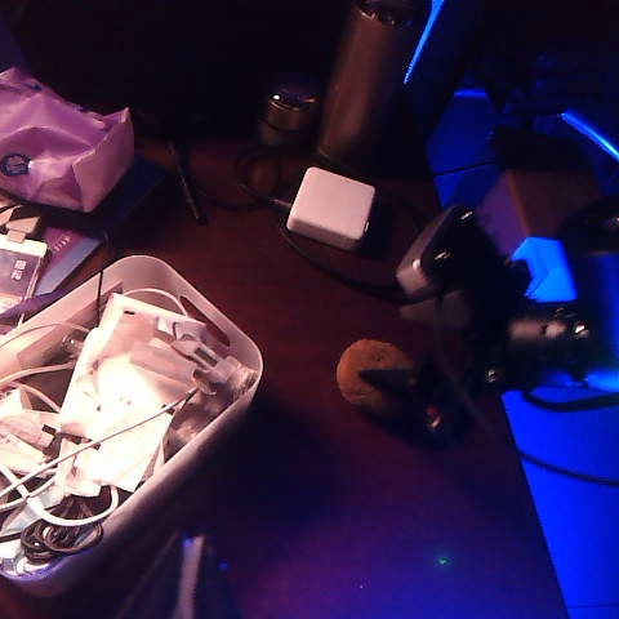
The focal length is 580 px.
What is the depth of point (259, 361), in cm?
43.8
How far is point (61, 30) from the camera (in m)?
0.733
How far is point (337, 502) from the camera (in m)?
0.472
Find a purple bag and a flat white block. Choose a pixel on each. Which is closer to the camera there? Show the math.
Purple bag: at (38, 142), depth ≈ 52.4 cm
Flat white block: at (333, 206), depth ≈ 60.6 cm
Comparison: 52.4 < 60.6
Closer: purple bag
